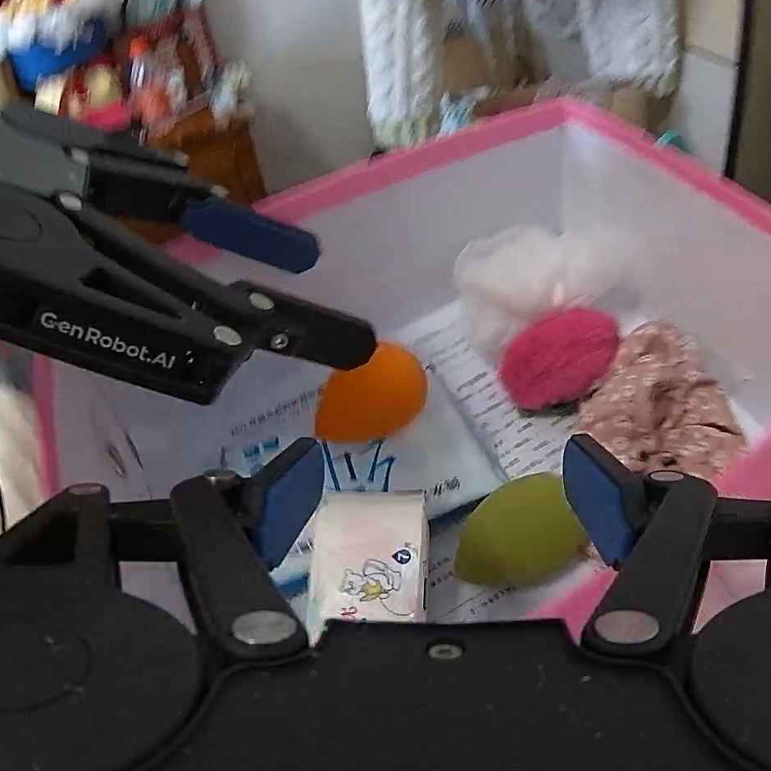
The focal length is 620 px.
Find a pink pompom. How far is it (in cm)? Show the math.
Position in the image: (559, 358)
Endpoints: (508, 393), (616, 321)
Span in the image = √((616 − 508)² + (393 − 321)²) = 130 px
Physical span ≈ 6.2 cm
Depth = focal length × physical span ÷ span in the image = 620 × 6.2 ÷ 130 = 29.6 cm
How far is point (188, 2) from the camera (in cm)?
109.4
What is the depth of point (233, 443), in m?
0.296
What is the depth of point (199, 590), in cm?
6.2
